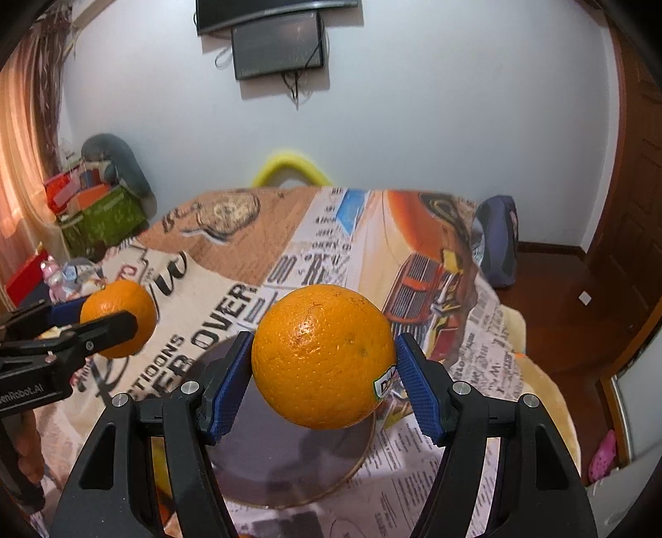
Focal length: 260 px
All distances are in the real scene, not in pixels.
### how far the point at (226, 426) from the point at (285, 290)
About 0.284 metres.

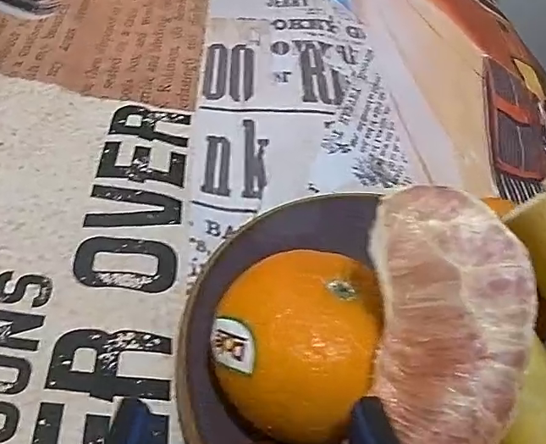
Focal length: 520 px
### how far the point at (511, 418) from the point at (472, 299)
About 0.034 metres.

